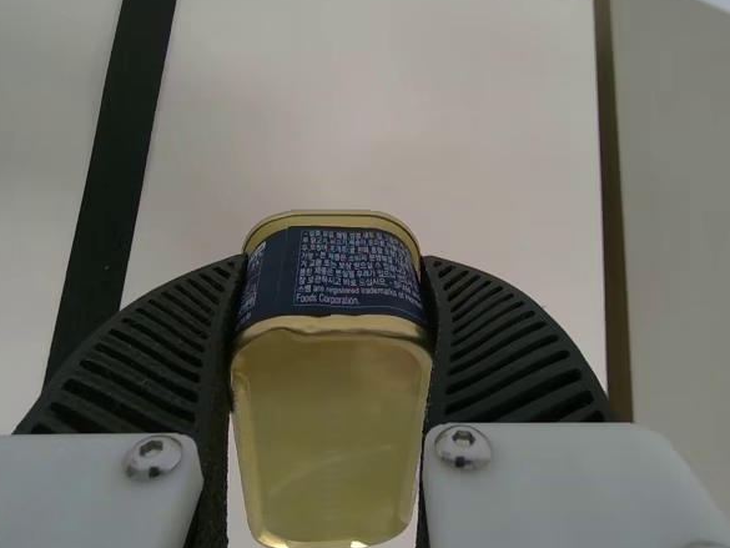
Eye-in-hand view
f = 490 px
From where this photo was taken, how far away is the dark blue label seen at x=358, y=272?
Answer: approximately 10.6 centimetres
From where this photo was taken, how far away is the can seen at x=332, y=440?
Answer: approximately 10.7 centimetres
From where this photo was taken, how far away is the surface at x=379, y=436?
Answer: approximately 10.7 centimetres
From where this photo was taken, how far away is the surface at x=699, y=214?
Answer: approximately 36.9 centimetres
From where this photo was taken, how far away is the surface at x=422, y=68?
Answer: approximately 30.5 centimetres
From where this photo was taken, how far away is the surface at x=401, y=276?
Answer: approximately 10.8 centimetres
